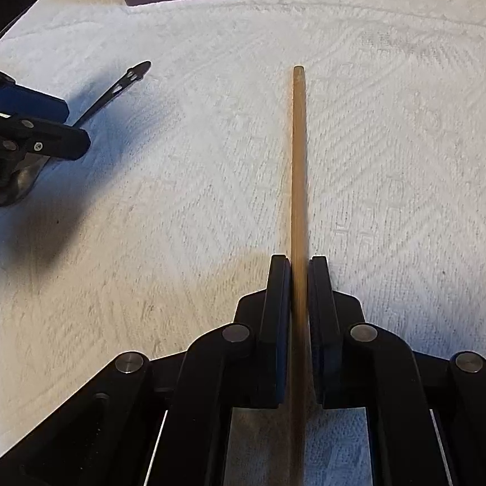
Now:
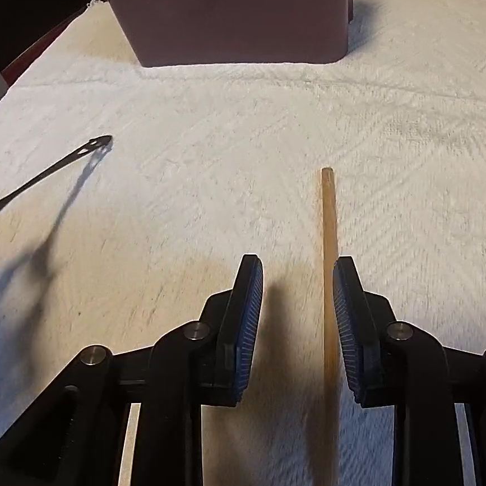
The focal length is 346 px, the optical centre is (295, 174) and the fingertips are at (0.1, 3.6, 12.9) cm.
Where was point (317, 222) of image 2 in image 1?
[289, 115]
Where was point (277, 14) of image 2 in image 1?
out of view
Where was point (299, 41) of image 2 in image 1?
out of view
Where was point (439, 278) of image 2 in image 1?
[413, 167]
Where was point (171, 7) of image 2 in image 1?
out of view
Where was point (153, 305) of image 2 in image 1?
[131, 203]
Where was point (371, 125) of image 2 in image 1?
[344, 37]
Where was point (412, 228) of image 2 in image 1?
[384, 122]
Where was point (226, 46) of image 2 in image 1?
out of view
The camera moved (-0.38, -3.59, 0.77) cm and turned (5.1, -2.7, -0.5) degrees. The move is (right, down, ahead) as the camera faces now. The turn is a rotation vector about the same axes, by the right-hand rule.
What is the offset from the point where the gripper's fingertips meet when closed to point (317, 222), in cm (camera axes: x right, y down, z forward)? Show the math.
Same point in image 1: (289, 115)
Lens distortion: small
Without the rotation = (289, 115) rotated by (-5.1, 2.7, 0.5) degrees = (306, 146)
Disparity in y = 146 − 222 = -76 px
Pixels from centre = 146 − 174 = -28 px
Depth = (focal length × move down − pixels from centre × move ahead) ÷ disparity = (346 × (-3.59) − (-28) × 0.77) ÷ (-76) = (-1242.14 − (-21.56)) ÷ (-76) = -1220.58 ÷ (-76) = 16.1 cm
Right of the camera = (x − centre x) × depth ÷ focal length = (317 − 295) × 16.1 ÷ 346 = 1.0 cm
Down from the camera = (y − centre y) × depth ÷ focal length = (222 − 174) × 16.1 ÷ 346 = 2.2 cm
Offset = (right, down, depth) − fingertips = (1.0, 2.2, 16.1) − (0.1, 3.6, 12.9) = (0.9, -1.4, 3.2) cm
Between the fingers? no
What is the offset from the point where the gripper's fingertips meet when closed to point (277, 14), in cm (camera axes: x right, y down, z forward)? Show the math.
Same point in image 1: out of view, so can't triangulate
Depth by eye ≈ 20.9 cm
Right of the camera ≈ -1.2 cm
Down from the camera ≈ -10.5 cm
Offset = (right, down, depth) − fingertips = (-1.2, -10.5, 20.9) − (0.1, 3.6, 12.9) = (-1.3, -14.1, 8.0) cm
Between the fingers? no
